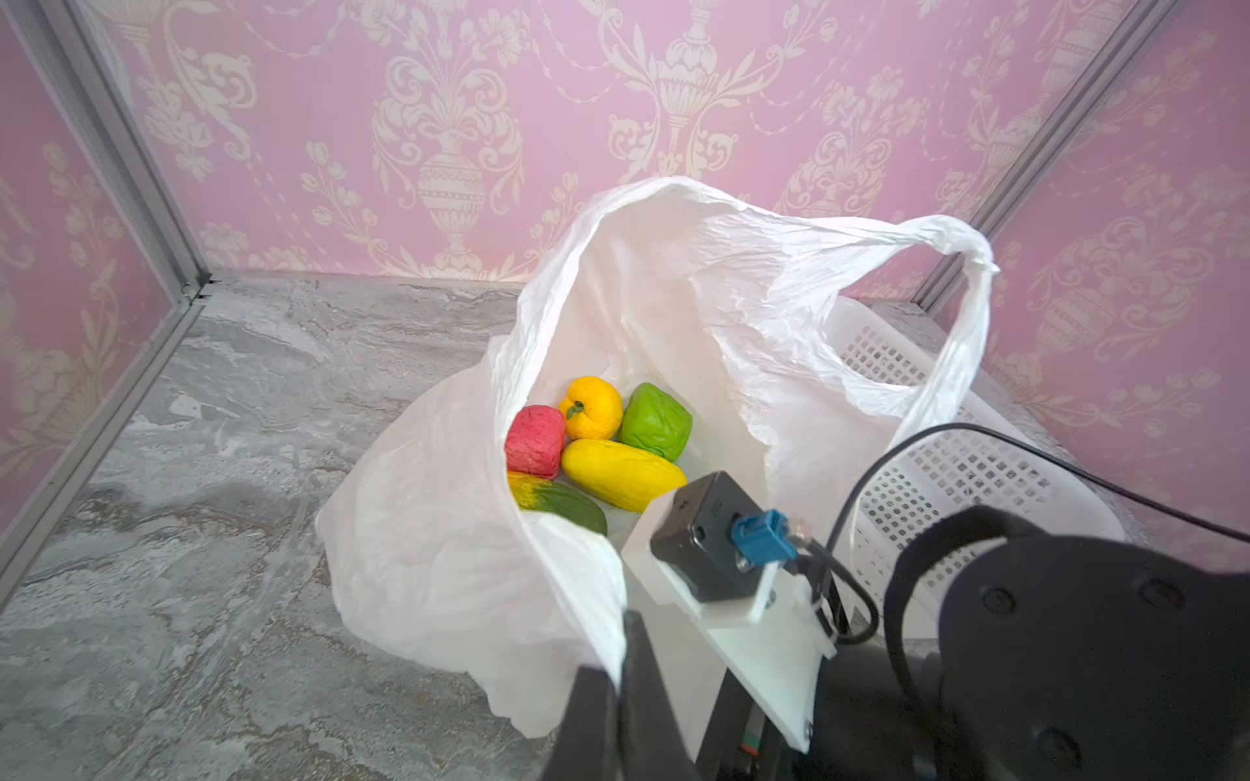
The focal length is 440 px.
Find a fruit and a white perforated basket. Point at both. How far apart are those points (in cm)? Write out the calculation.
Fruit: at (627, 476), depth ≈ 40.7 cm
White perforated basket: at (1039, 497), depth ≈ 42.8 cm
Difference across the image ≈ 40.5 cm
Depth difference = 42.8 − 40.7 = 2.1 cm
Distance = √(difference across the image² + depth difference²) = √(40.5² + 2.1²) = 40.6 cm
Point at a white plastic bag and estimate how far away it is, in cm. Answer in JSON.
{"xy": [731, 321], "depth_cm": 29.7}
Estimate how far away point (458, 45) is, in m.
0.470
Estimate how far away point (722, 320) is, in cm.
30.0
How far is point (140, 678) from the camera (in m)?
0.281
